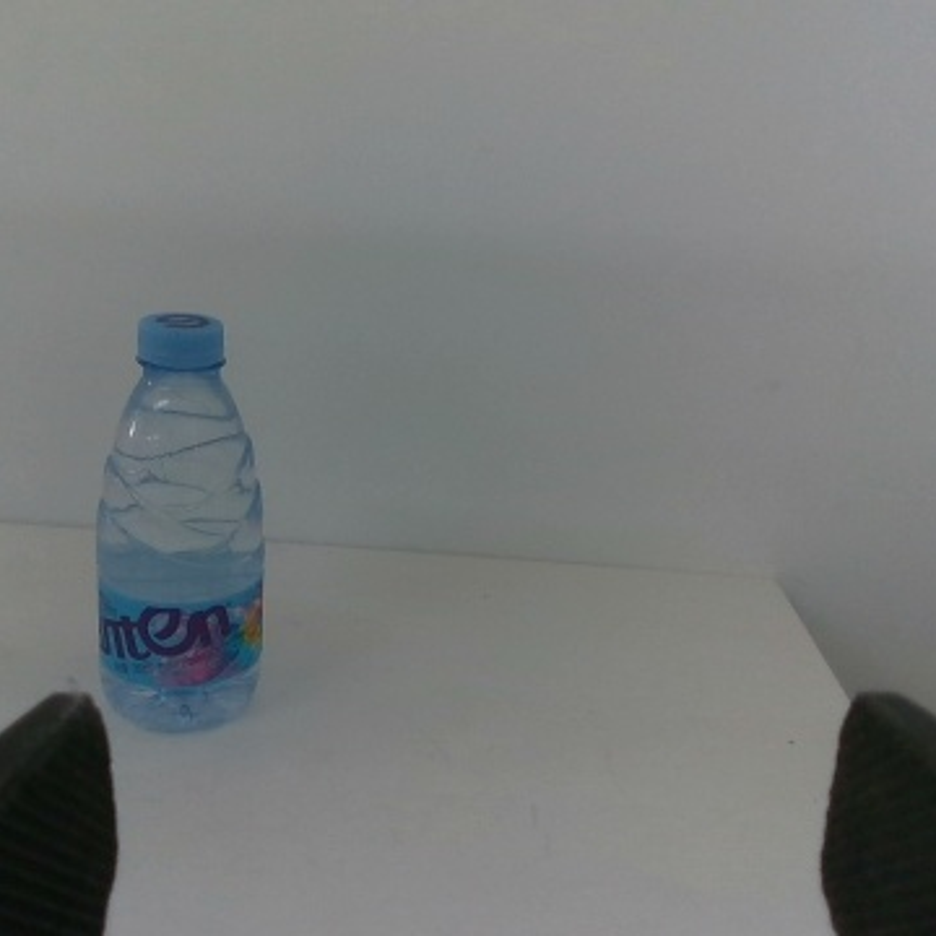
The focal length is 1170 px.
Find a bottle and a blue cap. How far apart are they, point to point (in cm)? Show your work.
Bottle: pixel (183, 555), depth ≈ 44.8 cm
Blue cap: pixel (183, 336), depth ≈ 43.2 cm
Gap across the image ≈ 8.1 cm
Depth gap = 44.8 − 43.2 = 1.6 cm
Straight-line distance = √(gap across the image² + depth gap²) = √(8.1² + 1.6²) = 8.3 cm
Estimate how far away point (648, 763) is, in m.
0.481
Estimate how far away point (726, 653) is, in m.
0.577
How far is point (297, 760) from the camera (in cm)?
46.0
